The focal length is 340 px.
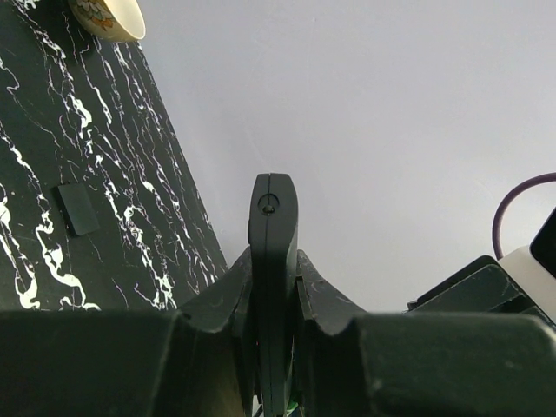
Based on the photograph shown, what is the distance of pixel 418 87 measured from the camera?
67.5cm

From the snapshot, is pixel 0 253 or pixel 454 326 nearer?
pixel 454 326

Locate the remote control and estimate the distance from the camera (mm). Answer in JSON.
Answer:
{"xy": [273, 252], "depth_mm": 87}

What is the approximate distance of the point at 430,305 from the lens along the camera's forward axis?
0.594 feet

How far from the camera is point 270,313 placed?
0.097 metres

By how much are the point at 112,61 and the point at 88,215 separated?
29.1 centimetres

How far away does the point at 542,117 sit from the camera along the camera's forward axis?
0.657 meters

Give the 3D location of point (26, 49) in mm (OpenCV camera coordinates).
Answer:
(-276, -177, 366)

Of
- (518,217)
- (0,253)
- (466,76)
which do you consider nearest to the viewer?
(0,253)

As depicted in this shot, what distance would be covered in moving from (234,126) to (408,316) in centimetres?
73.7

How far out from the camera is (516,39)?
2.069ft

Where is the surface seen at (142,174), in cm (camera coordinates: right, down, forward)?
(-21.0, -5.8, 51.7)

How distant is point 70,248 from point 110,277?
60 mm

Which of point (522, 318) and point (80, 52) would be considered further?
point (80, 52)

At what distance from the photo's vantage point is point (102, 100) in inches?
18.69

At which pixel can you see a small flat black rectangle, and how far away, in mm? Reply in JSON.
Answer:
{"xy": [78, 209], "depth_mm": 366}

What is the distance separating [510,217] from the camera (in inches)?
28.14

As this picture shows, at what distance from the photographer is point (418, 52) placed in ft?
2.163

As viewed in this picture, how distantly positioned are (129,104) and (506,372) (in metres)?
0.601
